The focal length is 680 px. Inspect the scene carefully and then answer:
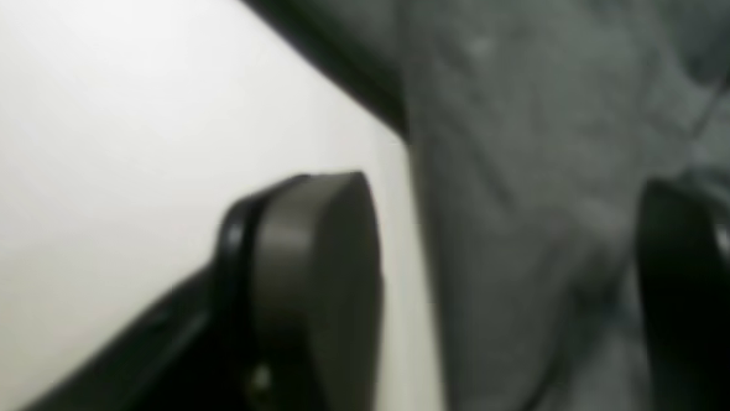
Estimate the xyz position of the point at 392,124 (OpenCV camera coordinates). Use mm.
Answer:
(6, -16, 138)

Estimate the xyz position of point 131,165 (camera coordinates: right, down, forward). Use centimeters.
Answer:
(-3.8, -0.6, 12.5)

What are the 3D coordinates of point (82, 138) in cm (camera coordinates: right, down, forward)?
(-4.5, -1.1, 12.5)

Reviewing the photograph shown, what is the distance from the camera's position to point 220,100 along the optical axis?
0.132 metres

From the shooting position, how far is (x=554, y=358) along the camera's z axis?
0.107m

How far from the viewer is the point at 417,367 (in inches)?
4.74

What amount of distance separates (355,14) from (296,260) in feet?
0.237

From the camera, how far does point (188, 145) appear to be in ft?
0.419

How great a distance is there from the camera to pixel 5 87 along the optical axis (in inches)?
4.94

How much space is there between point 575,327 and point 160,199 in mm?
73

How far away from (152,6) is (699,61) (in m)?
0.109

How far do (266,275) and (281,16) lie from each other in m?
0.077

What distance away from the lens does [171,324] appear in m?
0.080

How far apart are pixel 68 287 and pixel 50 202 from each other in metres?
0.014

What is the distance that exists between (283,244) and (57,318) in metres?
0.053

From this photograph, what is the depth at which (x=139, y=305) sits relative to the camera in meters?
0.116

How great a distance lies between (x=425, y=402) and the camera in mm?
118

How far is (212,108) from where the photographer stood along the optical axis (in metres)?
0.132
